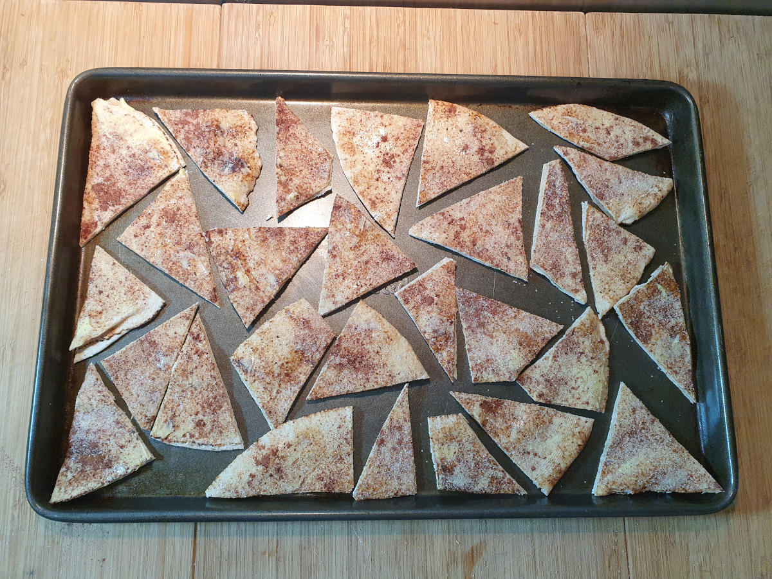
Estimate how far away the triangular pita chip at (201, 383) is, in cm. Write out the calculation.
Edges: (197, 314), (240, 449)
Actual size: about 9.2 cm
Size in the image = sqrt((240 - 197)^2 + (449 - 314)^2) = 142 px
Focal length: about 610 px
Depth = focal length * actual size / size in the image = 610 * 9.2 / 142 = 39.5 cm
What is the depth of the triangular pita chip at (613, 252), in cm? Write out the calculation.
Edges: (583, 201), (604, 314)
Actual size: about 8.0 cm
Size in the image = sqrt((604 - 583)^2 + (314 - 201)^2) = 115 px
Depth = focal length * actual size / size in the image = 610 * 8.0 / 115 = 42.4 cm
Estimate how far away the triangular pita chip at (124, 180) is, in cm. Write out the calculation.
Edges: (96, 98), (96, 235)
Actual size: about 9.4 cm
Size in the image = 235 - 98 = 137 px
Depth = focal length * actual size / size in the image = 610 * 9.4 / 137 = 41.9 cm
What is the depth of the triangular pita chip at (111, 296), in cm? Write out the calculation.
Edges: (141, 281), (73, 361)
Actual size: about 6.9 cm
Size in the image = sqrt((141 - 73)^2 + (361 - 281)^2) = 105 px
Depth = focal length * actual size / size in the image = 610 * 6.9 / 105 = 40.1 cm
